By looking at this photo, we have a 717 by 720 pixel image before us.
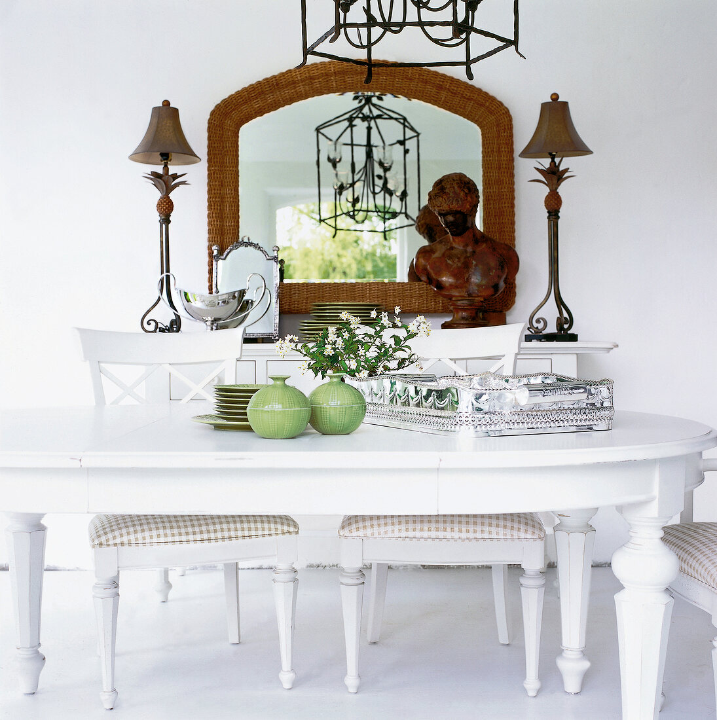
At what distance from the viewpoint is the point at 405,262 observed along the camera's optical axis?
3.10 metres

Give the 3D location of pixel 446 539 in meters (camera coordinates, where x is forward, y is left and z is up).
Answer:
(1.76, -0.20, -0.41)

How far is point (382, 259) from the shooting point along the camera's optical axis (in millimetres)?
3117

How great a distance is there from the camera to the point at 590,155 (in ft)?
10.3

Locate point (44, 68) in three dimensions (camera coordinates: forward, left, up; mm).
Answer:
(3115, 1288, 1196)

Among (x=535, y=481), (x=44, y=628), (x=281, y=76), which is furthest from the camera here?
(x=281, y=76)

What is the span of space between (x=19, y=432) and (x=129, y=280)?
5.83 ft

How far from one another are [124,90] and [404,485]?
8.33ft

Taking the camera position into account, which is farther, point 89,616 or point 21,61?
point 21,61

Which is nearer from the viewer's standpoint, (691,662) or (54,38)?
(691,662)

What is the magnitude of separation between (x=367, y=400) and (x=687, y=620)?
57.4 inches

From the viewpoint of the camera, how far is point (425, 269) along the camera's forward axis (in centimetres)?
296

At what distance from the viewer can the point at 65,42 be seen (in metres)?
3.11

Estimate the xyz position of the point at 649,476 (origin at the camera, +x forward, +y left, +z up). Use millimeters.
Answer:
(1258, -482, -192)

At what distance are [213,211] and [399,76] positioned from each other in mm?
939

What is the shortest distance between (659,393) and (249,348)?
169 centimetres

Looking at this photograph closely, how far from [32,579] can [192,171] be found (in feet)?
5.99

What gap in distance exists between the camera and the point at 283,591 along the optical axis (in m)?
1.84

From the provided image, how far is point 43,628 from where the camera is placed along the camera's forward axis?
2.43 meters

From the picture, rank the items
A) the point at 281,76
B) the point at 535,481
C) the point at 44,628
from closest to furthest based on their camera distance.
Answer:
1. the point at 535,481
2. the point at 44,628
3. the point at 281,76

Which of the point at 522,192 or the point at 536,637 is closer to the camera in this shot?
the point at 536,637

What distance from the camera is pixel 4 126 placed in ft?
10.2

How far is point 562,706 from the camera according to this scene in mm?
1843
